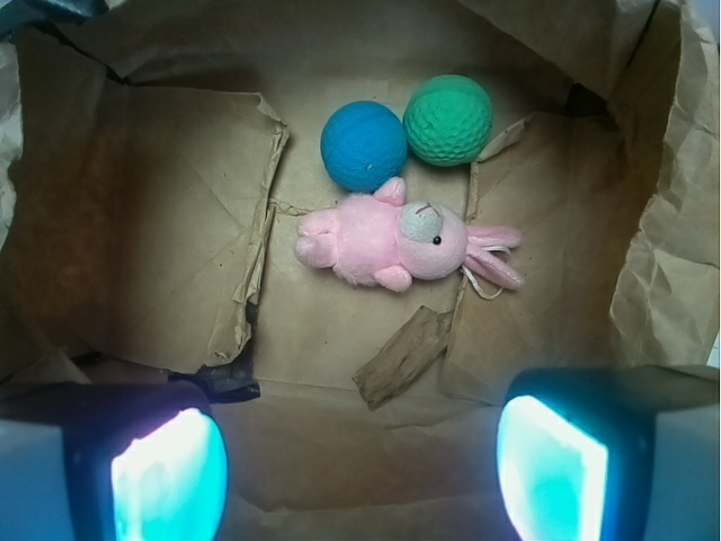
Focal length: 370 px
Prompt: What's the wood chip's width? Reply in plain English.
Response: 2.3 centimetres or so.

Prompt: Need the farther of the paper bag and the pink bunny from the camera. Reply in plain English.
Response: The farther one is the pink bunny.

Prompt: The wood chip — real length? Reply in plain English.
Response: Around 6.4 centimetres, longest side.

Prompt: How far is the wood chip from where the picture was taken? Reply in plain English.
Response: Estimated at 18.6 centimetres.

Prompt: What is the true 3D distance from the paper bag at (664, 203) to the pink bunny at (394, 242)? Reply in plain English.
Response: Estimated: 9.7 centimetres.

